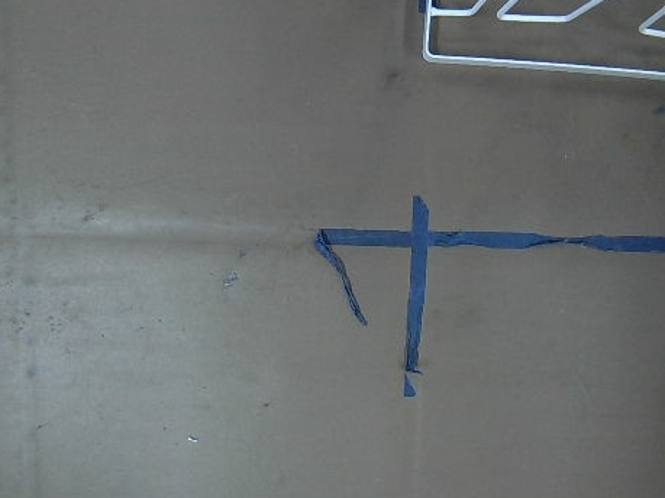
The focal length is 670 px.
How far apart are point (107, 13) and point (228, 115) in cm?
9.3

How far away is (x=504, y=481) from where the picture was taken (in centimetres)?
43.4

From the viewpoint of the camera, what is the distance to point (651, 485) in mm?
433

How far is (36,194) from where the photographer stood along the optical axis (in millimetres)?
421

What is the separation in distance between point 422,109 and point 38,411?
311 mm

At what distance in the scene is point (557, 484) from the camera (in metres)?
0.43

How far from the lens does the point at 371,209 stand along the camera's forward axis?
42.0 centimetres

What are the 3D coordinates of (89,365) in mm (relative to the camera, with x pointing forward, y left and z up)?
(430, 156, -75)

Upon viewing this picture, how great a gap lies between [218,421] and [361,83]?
0.23m

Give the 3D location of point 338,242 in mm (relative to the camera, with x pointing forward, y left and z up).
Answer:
(422, -4, 4)

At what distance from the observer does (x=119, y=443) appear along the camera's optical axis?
1.425 ft

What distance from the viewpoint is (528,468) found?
433 millimetres

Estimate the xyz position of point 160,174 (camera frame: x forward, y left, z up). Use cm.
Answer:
(42.0, 10.6, 4.6)

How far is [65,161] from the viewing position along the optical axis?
1.376 ft

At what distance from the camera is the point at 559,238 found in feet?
1.38

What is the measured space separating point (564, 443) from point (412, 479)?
10.2 cm

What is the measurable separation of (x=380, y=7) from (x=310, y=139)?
88mm

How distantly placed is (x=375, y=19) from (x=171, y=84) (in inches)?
5.09
